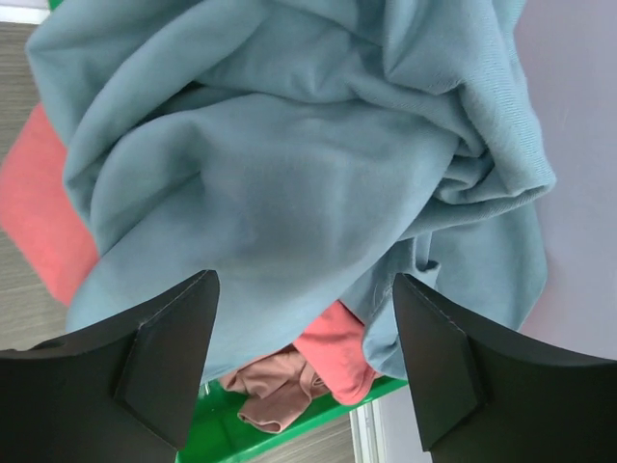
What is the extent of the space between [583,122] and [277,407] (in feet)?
1.035

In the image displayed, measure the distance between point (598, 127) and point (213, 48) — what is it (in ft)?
0.735

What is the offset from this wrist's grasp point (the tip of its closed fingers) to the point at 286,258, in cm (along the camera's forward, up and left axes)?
(3.3, 0.5, 0.8)

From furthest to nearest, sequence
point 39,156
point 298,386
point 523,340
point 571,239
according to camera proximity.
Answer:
1. point 298,386
2. point 571,239
3. point 39,156
4. point 523,340

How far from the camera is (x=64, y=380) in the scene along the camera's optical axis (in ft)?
0.185

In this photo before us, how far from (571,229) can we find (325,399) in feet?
0.804

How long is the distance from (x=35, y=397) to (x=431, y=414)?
0.293 ft

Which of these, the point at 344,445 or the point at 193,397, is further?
the point at 344,445

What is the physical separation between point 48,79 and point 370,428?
0.437 meters

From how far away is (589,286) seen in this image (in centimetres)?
24.0

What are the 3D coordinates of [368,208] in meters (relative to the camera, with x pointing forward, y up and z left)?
(0.159, 0.009, -0.025)

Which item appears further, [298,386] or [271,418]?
[298,386]

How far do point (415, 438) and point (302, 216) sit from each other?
1.162 ft

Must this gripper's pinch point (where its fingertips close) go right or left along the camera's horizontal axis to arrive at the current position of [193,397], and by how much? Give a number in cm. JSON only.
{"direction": "left", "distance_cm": 3.4}

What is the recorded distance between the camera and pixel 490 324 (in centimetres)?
8.9

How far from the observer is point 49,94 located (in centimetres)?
19.4

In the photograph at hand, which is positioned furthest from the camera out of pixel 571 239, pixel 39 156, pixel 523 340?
pixel 571 239

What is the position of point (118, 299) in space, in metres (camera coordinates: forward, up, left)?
(0.203, -0.037, 0.104)

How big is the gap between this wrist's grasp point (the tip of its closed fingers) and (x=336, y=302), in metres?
0.162

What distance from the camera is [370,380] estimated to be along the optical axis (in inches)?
13.30

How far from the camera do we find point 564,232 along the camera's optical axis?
0.250m

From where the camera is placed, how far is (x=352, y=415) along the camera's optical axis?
1.376 ft

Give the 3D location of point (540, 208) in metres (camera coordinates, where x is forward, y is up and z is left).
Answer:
(0.263, 0.016, -0.162)

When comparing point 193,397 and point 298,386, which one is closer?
point 193,397

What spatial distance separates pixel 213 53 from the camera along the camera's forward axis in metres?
0.164

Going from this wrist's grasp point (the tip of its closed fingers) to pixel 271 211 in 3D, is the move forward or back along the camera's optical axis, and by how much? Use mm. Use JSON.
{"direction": "forward", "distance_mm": 23}

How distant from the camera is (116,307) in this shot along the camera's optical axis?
204mm
